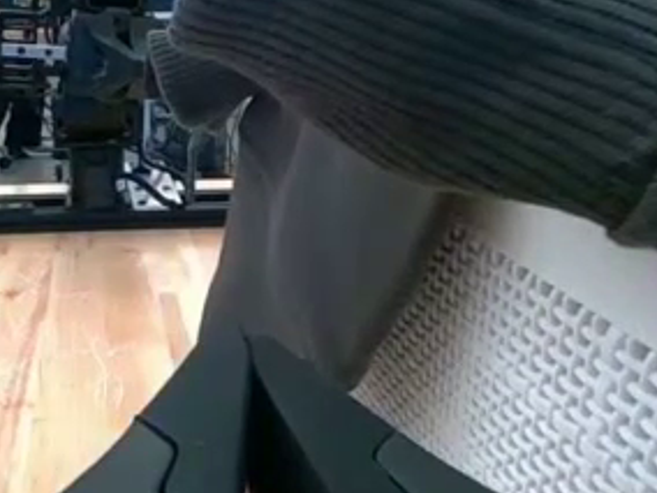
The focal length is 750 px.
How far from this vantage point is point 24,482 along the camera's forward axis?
36.0 centimetres

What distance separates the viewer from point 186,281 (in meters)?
0.618

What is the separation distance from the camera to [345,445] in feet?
0.237

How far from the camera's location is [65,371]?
18.34 inches

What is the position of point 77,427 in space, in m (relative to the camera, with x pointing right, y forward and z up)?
(-0.143, 0.410, -0.104)

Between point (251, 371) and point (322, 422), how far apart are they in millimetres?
15

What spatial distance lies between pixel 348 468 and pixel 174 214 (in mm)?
704

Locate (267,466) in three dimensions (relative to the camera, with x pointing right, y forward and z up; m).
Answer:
(-0.007, 0.086, -0.025)

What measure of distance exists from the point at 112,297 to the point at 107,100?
8.10 inches

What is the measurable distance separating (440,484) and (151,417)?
0.028 m

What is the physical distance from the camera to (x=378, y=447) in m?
0.072

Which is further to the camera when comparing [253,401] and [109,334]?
[109,334]

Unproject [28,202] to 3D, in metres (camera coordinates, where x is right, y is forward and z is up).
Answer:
(-0.303, 0.721, 0.045)

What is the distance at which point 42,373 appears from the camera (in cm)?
46.0

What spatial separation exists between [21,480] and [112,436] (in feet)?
0.195

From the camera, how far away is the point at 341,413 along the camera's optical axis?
0.080 meters

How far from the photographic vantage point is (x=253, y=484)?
9.0 cm

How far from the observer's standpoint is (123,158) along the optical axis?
72.3 centimetres
